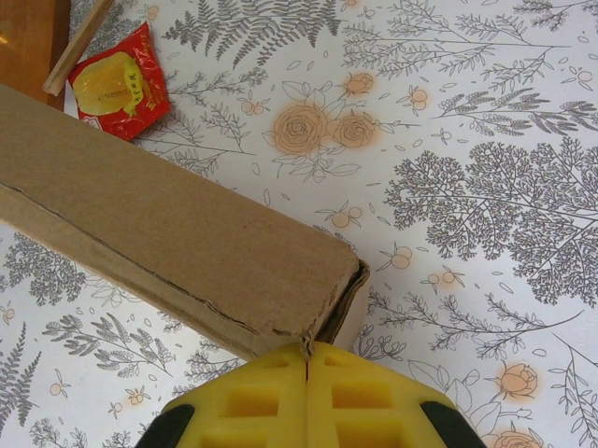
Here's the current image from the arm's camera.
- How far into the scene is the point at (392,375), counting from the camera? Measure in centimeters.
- ~7.2 centimeters
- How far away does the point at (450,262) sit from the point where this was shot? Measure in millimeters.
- ~228 millimeters
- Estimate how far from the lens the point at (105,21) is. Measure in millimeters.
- ~342 millimeters
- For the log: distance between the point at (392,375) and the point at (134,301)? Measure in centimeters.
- ~23.6 centimeters
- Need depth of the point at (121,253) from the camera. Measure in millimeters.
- ~104 millimeters
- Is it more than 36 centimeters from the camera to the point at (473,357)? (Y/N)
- N
